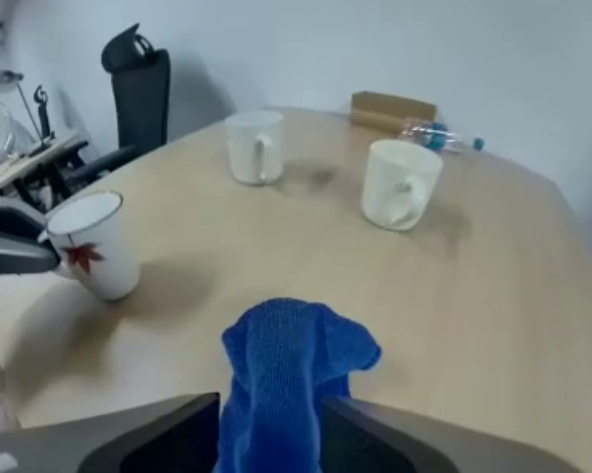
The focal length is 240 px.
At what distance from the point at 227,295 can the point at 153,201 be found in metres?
0.252

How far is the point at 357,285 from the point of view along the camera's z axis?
0.237 meters

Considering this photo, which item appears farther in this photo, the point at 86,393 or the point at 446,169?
the point at 446,169

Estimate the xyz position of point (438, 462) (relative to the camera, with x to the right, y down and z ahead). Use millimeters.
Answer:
(35, 50, 38)

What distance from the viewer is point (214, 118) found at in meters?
1.076

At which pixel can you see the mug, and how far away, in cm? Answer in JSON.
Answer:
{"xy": [95, 246], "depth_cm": 17.5}

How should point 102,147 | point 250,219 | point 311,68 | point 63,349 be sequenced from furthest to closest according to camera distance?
point 102,147
point 311,68
point 250,219
point 63,349

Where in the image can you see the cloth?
[280, 407]

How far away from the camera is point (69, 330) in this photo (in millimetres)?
180

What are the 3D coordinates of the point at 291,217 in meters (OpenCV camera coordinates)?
(-0.005, -0.025, 0.325)

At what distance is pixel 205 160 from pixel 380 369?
49.6cm

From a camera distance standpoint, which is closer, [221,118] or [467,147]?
[467,147]

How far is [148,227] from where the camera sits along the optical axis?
313 millimetres

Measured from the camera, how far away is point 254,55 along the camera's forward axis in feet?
2.680

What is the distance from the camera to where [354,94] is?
66.7 cm

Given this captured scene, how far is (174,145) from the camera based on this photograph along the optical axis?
59.3cm

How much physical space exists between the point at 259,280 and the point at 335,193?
19.9 centimetres

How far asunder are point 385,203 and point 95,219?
0.324 metres

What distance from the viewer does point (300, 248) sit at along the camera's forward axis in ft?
0.911
